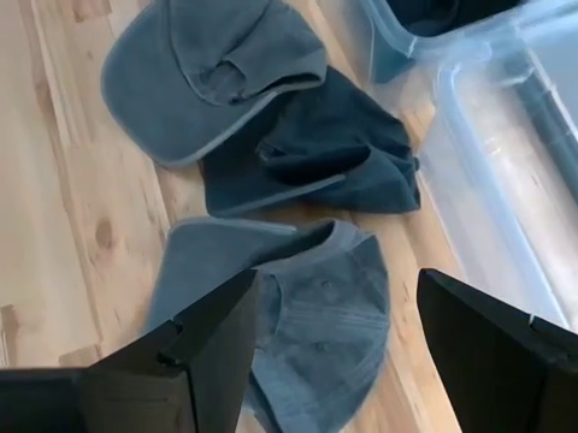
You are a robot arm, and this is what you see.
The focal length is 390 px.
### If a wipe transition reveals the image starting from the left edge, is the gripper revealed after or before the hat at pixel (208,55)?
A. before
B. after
B

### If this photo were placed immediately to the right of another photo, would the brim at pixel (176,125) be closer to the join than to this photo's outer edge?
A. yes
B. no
A

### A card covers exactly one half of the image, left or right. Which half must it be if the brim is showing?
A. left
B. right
B

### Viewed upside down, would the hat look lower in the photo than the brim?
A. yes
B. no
A

